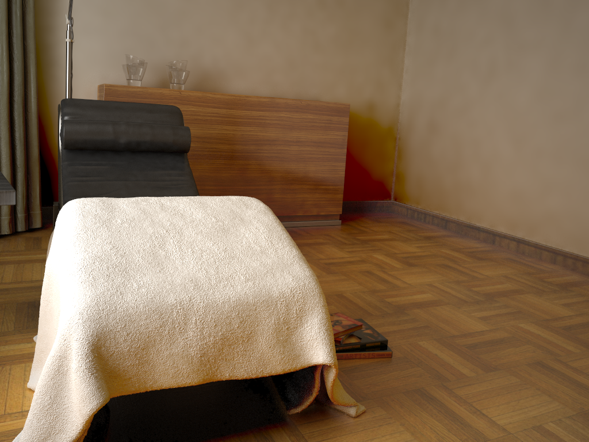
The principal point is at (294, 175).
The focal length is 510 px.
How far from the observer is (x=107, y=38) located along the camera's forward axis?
3312 millimetres

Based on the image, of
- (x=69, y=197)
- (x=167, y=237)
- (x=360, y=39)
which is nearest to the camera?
(x=167, y=237)

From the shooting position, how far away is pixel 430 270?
2768 mm

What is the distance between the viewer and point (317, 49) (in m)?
3.99

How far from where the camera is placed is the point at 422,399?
146 centimetres

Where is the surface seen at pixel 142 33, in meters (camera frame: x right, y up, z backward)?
(-1.02, 0.95, -3.41)

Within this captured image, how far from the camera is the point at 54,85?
3.22 m

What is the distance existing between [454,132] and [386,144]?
27.7 inches

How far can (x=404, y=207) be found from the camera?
4.34 m

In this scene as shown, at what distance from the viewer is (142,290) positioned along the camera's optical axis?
113 centimetres

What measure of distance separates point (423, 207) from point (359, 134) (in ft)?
2.60

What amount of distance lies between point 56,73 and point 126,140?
128cm

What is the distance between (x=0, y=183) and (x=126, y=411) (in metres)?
0.80

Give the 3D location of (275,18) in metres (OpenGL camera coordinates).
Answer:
(-0.14, 1.17, -3.80)

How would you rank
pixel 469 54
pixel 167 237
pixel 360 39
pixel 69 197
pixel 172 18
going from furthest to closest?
pixel 360 39, pixel 469 54, pixel 172 18, pixel 69 197, pixel 167 237

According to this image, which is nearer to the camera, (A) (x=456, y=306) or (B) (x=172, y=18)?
(A) (x=456, y=306)

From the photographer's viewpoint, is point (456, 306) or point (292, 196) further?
point (292, 196)

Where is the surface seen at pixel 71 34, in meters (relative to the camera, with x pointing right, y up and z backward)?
(-1.14, 0.72, -2.58)

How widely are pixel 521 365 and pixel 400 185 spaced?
2.74 metres

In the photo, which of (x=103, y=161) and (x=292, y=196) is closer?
(x=103, y=161)

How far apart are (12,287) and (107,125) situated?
0.78 meters

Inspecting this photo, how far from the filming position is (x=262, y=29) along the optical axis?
3.77m

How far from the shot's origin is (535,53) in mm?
3205
